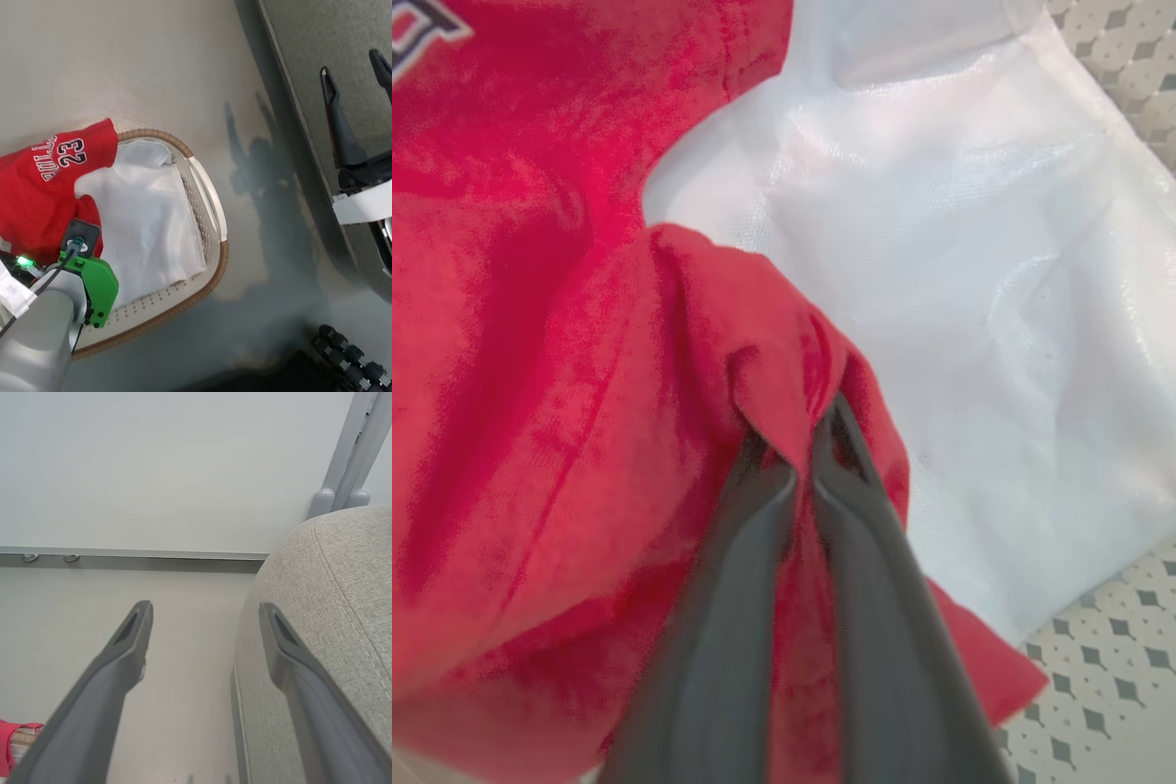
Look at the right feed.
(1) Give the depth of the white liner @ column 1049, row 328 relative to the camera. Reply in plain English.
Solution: It's about 180 millimetres away.
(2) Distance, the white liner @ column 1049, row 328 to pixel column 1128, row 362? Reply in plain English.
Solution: Around 27 millimetres, point to point.
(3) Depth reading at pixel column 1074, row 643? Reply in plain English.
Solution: The depth is 167 millimetres.
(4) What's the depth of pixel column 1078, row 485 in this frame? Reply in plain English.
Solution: Around 183 millimetres.
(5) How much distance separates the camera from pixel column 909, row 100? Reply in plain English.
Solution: Estimated at 174 millimetres.
